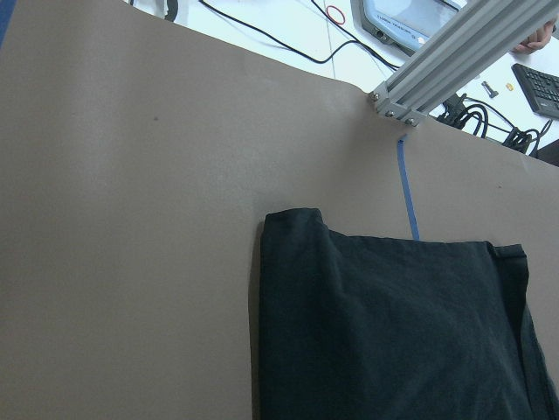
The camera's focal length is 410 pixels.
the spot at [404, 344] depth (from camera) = 35.1 centimetres
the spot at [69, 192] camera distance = 27.9 centimetres
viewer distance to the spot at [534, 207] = 57.8 centimetres
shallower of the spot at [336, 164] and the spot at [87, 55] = the spot at [87, 55]
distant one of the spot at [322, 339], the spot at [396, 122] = the spot at [396, 122]
